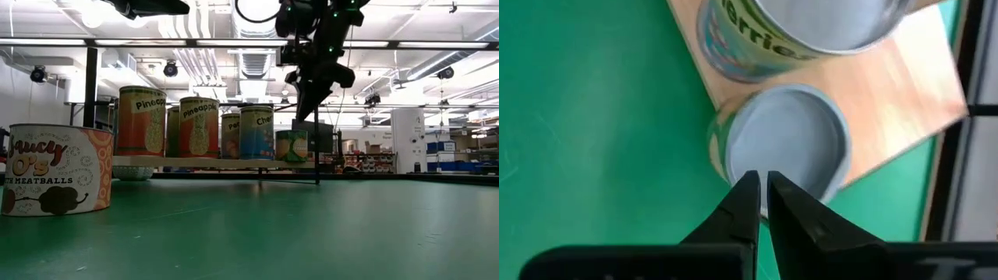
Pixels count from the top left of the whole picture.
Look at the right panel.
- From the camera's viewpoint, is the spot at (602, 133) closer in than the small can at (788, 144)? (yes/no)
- No
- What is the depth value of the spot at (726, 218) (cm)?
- Approximately 7.0 cm.
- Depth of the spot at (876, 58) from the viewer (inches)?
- 9.2 in, roughly.
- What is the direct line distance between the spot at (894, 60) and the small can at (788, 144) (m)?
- Somewhere around 0.149 m.
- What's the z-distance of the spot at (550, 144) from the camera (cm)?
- It's about 19.8 cm away.
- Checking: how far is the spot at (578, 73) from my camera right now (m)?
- Maybe 0.201 m.
